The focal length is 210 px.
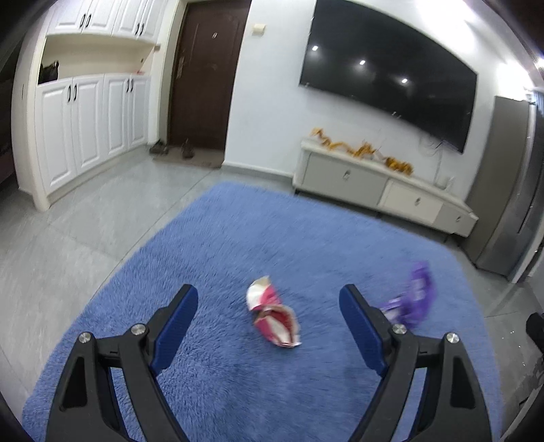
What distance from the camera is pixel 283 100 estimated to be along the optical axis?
52.54 inches

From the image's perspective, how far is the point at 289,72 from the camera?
1.208 m

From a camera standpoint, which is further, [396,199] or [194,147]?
[194,147]

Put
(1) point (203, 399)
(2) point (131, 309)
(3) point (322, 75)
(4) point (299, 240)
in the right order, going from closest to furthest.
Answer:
(1) point (203, 399) < (2) point (131, 309) < (4) point (299, 240) < (3) point (322, 75)

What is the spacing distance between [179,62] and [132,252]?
2201 millimetres

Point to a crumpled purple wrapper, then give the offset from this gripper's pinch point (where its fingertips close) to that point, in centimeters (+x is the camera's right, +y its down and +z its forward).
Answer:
(413, 299), offset (13.8, 3.3, 2.6)

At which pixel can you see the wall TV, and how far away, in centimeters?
(388, 71), 101.2 centimeters

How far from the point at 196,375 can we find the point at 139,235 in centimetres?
100.2

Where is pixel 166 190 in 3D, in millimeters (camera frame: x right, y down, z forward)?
(-724, -267, 1334)

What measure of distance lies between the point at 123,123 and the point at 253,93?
133.2 centimetres

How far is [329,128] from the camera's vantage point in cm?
140.1

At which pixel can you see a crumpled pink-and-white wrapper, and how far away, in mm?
(272, 315), 172 mm

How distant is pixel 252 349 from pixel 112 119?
2.162 meters

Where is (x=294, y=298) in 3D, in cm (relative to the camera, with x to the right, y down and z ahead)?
(2.8, 7.8, 22.4)

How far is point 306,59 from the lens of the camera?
1.078 m

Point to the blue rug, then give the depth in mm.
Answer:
(272, 231), 321 mm

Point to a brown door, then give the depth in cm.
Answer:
(204, 75), 173.5 cm

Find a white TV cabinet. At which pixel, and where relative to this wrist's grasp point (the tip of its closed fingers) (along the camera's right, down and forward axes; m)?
(384, 190), offset (0.829, -0.306, 1.191)

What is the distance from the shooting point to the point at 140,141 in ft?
6.119

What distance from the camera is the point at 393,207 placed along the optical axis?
1381 millimetres

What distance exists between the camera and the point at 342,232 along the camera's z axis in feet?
1.152

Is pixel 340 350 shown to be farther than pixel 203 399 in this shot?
Yes

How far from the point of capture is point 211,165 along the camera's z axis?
1.826 metres
